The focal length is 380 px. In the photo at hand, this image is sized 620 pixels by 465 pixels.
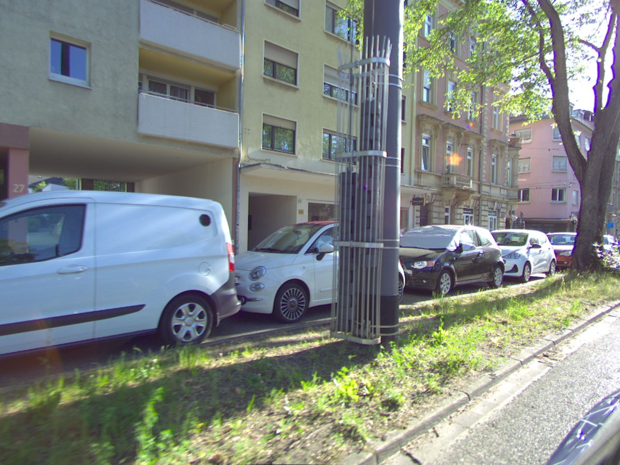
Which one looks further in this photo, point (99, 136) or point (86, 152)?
point (86, 152)

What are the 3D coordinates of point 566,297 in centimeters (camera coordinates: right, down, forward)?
(518, 126, 821)

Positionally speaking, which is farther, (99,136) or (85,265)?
(99,136)

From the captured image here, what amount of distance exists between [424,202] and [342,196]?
18.2 metres

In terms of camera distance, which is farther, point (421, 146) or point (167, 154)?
point (421, 146)

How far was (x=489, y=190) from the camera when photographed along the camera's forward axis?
27.9 m

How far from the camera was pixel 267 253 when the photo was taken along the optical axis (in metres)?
5.73

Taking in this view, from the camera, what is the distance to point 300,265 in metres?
5.72

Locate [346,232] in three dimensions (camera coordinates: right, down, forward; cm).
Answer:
(38, 0, 411)

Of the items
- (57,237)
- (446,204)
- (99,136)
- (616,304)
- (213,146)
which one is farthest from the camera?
(446,204)

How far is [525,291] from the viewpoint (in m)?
8.47

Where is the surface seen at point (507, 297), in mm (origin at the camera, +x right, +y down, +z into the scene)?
(3819, 1216, 7765)

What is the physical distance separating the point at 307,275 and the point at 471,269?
484cm

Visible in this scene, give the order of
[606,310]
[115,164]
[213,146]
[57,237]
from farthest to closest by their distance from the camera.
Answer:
[115,164]
[213,146]
[606,310]
[57,237]

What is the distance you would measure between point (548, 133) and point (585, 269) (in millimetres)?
36033

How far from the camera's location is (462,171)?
23.5 m

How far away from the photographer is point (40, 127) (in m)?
10.0

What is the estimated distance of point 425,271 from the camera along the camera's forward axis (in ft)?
26.3

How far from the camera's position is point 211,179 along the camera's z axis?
50.0 ft

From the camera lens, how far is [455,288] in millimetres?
9132

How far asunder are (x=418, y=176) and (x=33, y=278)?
2113 cm

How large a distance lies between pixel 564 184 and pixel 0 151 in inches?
1822

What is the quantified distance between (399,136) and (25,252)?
3.97 meters
